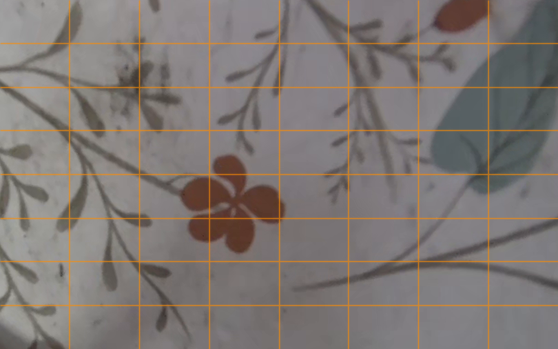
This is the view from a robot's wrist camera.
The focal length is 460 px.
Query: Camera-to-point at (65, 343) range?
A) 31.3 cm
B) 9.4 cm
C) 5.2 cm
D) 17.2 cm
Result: B) 9.4 cm
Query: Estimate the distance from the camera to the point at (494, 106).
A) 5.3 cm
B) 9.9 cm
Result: B) 9.9 cm
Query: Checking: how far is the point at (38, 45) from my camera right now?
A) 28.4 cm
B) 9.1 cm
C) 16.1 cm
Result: B) 9.1 cm
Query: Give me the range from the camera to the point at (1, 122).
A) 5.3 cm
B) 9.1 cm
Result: B) 9.1 cm
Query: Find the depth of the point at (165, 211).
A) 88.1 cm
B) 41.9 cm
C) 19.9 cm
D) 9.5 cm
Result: D) 9.5 cm
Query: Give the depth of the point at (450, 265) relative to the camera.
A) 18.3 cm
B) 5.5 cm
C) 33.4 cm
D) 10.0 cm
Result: D) 10.0 cm
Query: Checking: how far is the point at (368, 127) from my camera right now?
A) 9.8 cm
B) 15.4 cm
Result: A) 9.8 cm
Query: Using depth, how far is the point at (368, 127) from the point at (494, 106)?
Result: 2.0 cm.
